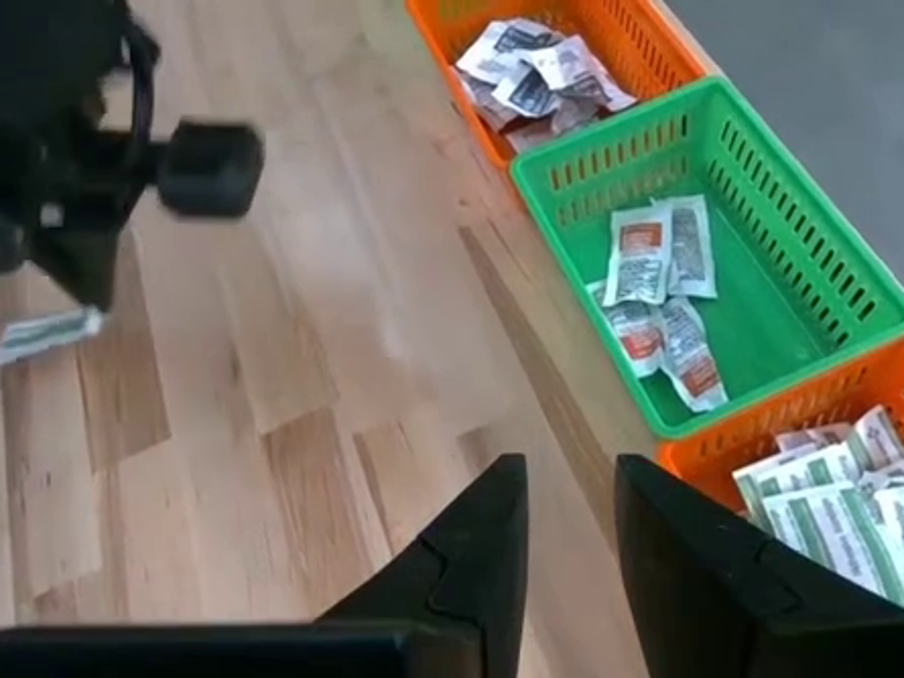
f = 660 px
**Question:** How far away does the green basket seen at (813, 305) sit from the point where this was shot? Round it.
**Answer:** 12 inches.

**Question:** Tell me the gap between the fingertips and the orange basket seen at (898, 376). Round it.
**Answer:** 8 inches.

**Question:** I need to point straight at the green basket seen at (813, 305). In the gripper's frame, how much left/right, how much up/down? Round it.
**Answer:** Right 5 inches, down 1 inch.

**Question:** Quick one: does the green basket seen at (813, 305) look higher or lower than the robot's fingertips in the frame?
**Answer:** The green basket seen at (813, 305) is higher in the frame.

